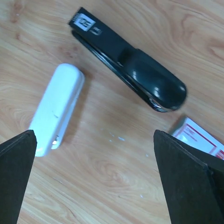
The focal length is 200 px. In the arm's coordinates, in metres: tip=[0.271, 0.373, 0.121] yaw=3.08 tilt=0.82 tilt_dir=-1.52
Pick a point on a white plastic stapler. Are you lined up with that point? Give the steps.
White plastic stapler: pixel (57, 107)
Where the gripper would land if lowered vertically: (101, 119)
Offset right in the picture ~ -0.040 m
Offset up in the picture ~ 0.018 m
Picture right, in the arm's axes = (cos(yaw), sin(yaw)) = (cos(3.08), sin(3.08)) = (-0.998, 0.062)
Picture up, in the arm's axes = (-sin(yaw), cos(yaw)) = (-0.062, -0.998)
Move = offset right * picture right + offset up * picture up = -0.040 * (-0.998, 0.062) + 0.018 * (-0.062, -0.998) = (0.039, -0.020) m
Goal = tip + move = (0.271, 0.373) + (0.039, -0.020) = (0.310, 0.353) m
Length of the move = sqrt(0.039**2 + (-0.020)**2) = 0.044 m
Lined up (within 0.02 m)? 0.044 >= 0.02, so no
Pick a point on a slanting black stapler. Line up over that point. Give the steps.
Slanting black stapler: pixel (132, 70)
Where the gripper would land if lowered vertically: (101, 119)
Offset right in the picture ~ 0.035 m
Offset up in the picture ~ 0.052 m
Picture right, in the arm's axes = (cos(yaw), sin(yaw)) = (cos(3.08), sin(3.08)) = (-0.998, 0.062)
Picture up, in the arm's axes = (-sin(yaw), cos(yaw)) = (-0.062, -0.998)
Move = offset right * picture right + offset up * picture up = 0.035 * (-0.998, 0.062) + 0.052 * (-0.062, -0.998) = (-0.038, -0.050) m
Goal = tip + move = (0.271, 0.373) + (-0.038, -0.050) = (0.233, 0.323) m
Length of the move = sqrt((-0.038)**2 + (-0.050)**2) = 0.063 m
Lined up already (within 0.02 m)? 0.063 >= 0.02, so no
